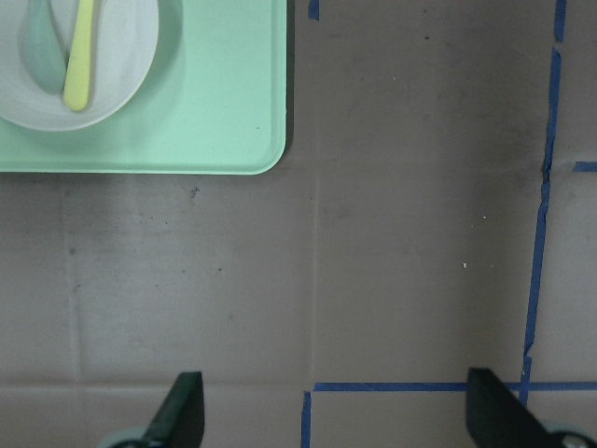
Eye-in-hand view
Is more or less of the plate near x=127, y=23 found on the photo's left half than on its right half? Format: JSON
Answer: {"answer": "more"}
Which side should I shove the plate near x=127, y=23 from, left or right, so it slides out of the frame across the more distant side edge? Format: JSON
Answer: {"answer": "left"}
